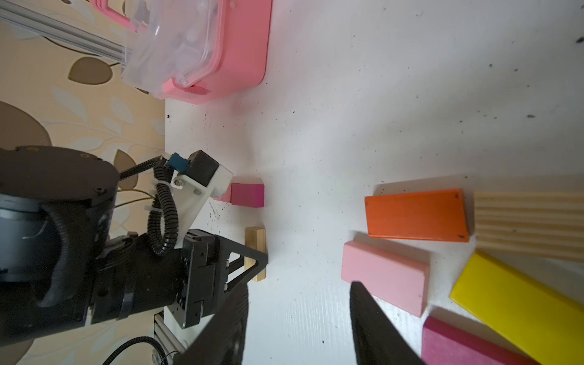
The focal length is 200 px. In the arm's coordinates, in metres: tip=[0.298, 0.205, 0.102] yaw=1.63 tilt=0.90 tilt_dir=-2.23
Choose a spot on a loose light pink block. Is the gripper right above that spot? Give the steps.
Loose light pink block: pixel (385, 277)
Going straight down, the gripper lands at: (371, 259)
Offset right in the image: about 0.009 m
Offset up in the image: about -0.010 m
Image right, in the arm's axes = (cos(yaw), sin(yaw)) = (cos(1.63), sin(1.63)) = (-0.059, 0.998)
Image up, in the arm's axes = (-sin(yaw), cos(yaw)) = (-0.998, -0.059)
Move = offset right * image right + offset up * image up = 0.009 * (-0.059, 0.998) + (-0.010) * (-0.998, -0.059) = (0.009, 0.010) m
Target = tip + move = (0.298, 0.205) + (0.009, 0.010) = (0.307, 0.215) m
Distance to move = sqrt(0.009^2 + 0.010^2) = 0.013 m
Lined up (within 0.02 m)? 0.013 < 0.02, so yes
